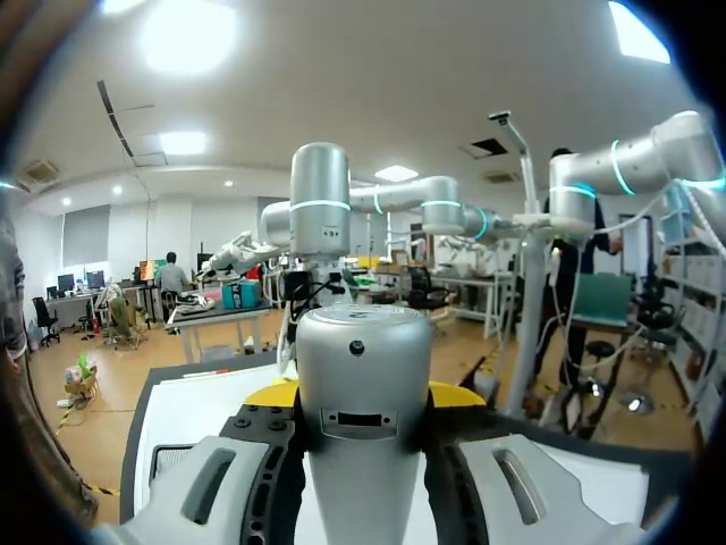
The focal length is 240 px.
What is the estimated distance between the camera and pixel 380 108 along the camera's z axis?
2063 mm

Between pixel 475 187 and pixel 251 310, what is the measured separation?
491.1cm

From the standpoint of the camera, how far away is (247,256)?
59.15 inches

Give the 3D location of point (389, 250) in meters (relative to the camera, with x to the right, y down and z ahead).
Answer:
(0.473, -0.701, 5.461)

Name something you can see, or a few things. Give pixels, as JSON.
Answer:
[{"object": "probe", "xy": [363, 376]}]

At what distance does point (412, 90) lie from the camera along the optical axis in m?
1.712

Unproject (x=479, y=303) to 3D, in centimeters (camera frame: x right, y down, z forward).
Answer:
(175.4, 36.1, 353.6)

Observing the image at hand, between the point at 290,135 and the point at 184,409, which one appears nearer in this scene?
the point at 184,409

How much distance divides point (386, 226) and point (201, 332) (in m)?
4.345

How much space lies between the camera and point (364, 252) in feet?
17.794

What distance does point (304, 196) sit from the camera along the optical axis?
1.098ft

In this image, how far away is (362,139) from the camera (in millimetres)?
2779

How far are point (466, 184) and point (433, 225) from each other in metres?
4.543

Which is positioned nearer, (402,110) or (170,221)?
(402,110)

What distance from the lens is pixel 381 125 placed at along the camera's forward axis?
2.435 meters

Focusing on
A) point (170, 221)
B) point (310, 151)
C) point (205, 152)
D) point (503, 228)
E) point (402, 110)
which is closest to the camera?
point (310, 151)

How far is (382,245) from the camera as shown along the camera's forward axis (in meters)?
5.463

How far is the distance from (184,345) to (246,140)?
103.67 inches
